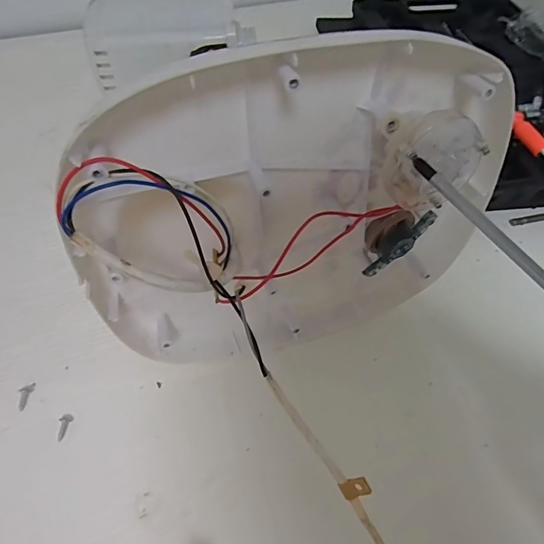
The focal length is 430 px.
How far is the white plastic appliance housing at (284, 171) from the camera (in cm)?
24.4
